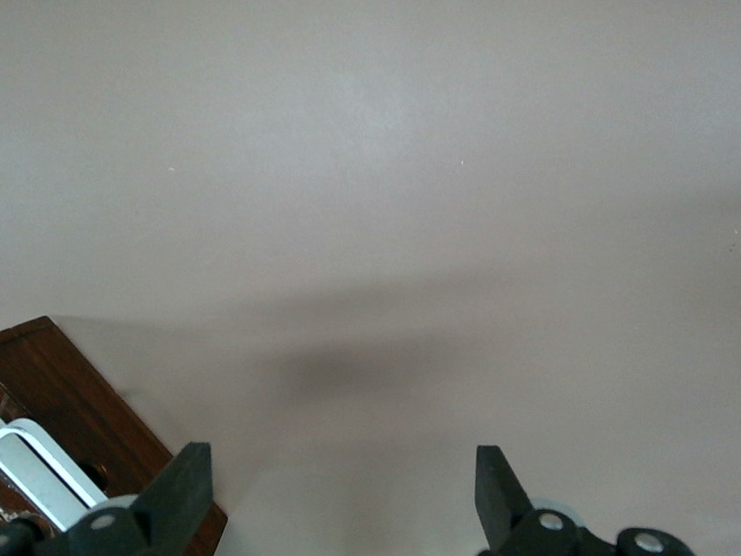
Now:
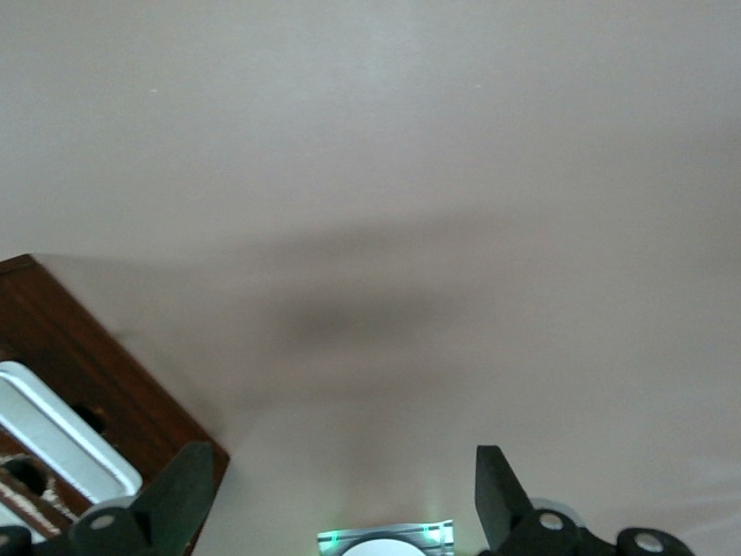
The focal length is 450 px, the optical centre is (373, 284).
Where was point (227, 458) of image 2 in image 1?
[225, 517]
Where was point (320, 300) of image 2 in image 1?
[319, 358]
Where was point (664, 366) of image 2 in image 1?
[652, 420]
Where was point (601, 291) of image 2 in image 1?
[586, 347]
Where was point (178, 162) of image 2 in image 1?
[190, 231]
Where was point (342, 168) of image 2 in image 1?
[339, 235]
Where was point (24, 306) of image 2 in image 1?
[39, 365]
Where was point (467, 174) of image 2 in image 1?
[454, 240]
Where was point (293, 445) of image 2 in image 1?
[291, 503]
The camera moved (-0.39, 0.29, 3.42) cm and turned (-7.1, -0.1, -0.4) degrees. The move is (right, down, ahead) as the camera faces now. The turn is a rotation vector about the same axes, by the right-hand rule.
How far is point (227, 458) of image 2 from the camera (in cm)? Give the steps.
Same point in image 1: (225, 517)
Lens distortion: small
Corrected for the turn = (225, 517) rotated by (7.1, 0.1, 0.4) degrees = (232, 449)
Disparity in y = 449 - 458 = -9 px, too small to triangulate
Depth by eye ≈ 61.7 cm
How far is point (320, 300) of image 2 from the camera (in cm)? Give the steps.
Same point in image 1: (319, 358)
Lens distortion: small
Corrected for the turn = (319, 358) rotated by (7.1, 0.1, 0.4) degrees = (320, 301)
Disparity in y = 301 - 300 = 1 px, too small to triangulate
Depth by eye ≈ 53.8 cm
